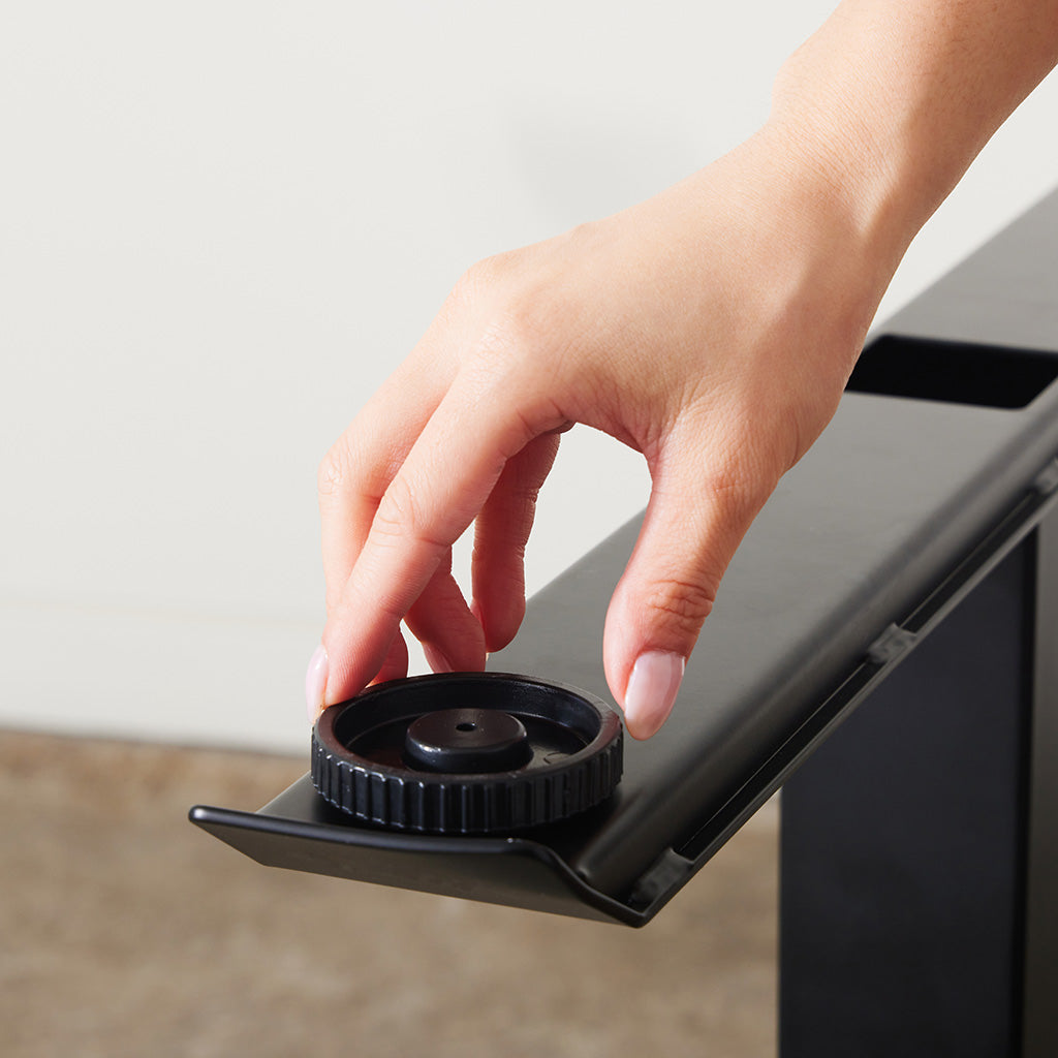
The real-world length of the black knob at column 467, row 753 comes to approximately six centimetres.
